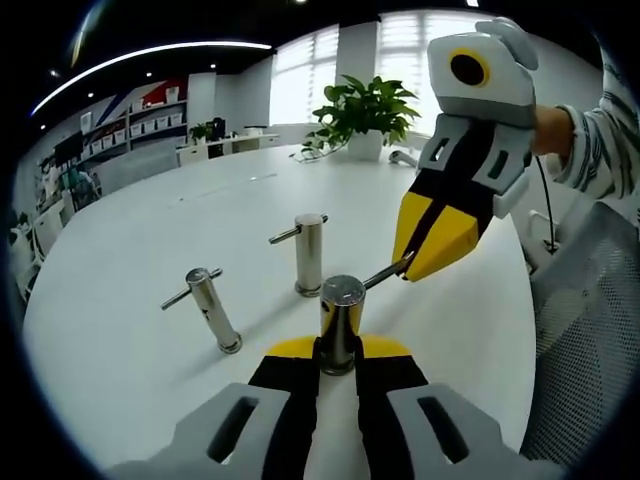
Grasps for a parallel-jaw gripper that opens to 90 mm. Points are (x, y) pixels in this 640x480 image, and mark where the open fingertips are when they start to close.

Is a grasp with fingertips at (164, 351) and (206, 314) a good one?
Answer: No

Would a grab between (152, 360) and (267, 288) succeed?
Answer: Yes

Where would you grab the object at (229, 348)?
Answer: [[170, 359], [248, 289]]

